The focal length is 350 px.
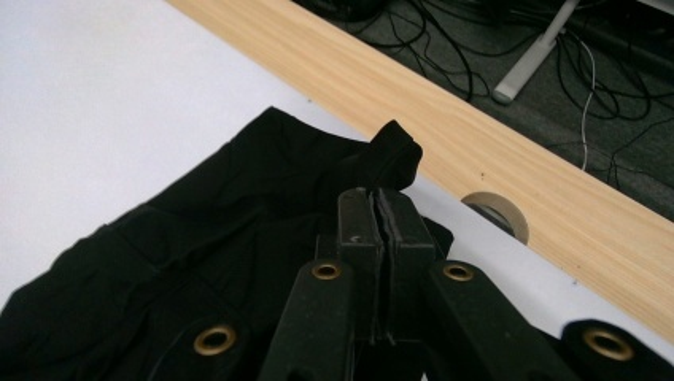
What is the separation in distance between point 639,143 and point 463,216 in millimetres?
1281

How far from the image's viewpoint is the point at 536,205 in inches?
9.40

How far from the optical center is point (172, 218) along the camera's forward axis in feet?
0.610

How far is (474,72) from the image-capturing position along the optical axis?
1244 mm

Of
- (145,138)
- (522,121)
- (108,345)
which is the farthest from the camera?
(522,121)

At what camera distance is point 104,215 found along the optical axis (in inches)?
7.87

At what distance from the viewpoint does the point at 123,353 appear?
16.0 cm

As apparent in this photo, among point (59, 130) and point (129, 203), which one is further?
point (59, 130)

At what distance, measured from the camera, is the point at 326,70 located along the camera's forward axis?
29.5 centimetres

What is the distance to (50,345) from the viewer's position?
0.157m

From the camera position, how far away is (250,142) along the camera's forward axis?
0.212 m

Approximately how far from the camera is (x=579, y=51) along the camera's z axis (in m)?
1.301

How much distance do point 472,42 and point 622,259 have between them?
130.5cm

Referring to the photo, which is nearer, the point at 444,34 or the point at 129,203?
the point at 129,203

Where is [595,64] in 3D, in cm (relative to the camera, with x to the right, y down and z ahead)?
(96.1, -46.9, 127.3)

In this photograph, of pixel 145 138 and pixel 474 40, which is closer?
pixel 145 138

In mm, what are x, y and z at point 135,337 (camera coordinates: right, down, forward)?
(-95, 70, 163)

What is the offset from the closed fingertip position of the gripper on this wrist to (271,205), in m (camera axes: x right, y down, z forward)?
(-0.046, 0.002, 0.086)

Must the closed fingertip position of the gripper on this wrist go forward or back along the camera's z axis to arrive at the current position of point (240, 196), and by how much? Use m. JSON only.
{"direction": "forward", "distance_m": 0.086}

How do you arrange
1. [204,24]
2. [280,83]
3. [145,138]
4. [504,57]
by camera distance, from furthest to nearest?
[504,57]
[204,24]
[280,83]
[145,138]

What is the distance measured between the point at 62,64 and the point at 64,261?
0.168 m

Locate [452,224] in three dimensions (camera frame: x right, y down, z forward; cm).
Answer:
(6.9, 2.0, 20.5)

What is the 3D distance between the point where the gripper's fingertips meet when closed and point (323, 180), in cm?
9.7

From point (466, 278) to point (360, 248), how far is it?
2.3cm

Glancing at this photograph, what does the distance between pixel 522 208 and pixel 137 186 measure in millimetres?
251

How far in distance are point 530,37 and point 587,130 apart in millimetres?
463

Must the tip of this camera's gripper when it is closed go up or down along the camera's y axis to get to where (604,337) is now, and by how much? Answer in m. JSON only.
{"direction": "down", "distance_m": 0.018}
